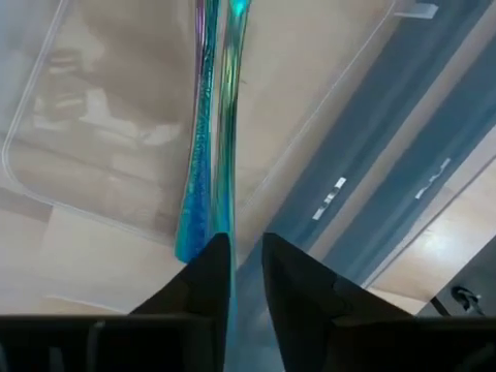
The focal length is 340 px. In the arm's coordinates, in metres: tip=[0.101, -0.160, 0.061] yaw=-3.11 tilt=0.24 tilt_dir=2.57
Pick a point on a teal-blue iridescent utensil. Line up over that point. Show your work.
Teal-blue iridescent utensil: at (202, 151)
Spot straight below the gripper: (217, 167)
Gap right in the image ≈ -0.007 m
Gap up in the image ≈ 0.008 m
Image right, in the arm's axes = (cos(yaw), sin(yaw)) = (cos(-3.11), sin(-3.11)) = (-1.000, -0.032)
Image up, in the arm's axes = (-sin(yaw), cos(yaw)) = (0.032, -1.000)
Move = gap right · image right + gap up · image up = -0.007 · (-1.000, -0.032) + 0.008 · (0.032, -1.000) = (0.007, -0.008) m
New position = tip + move = (0.101, -0.160) + (0.007, -0.008) = (0.108, -0.168) m
Length of the move = √(0.007² + (-0.008)²) = 0.011 m
Lined up to begin with (within 0.02 m)? 0.011 < 0.02, so yes
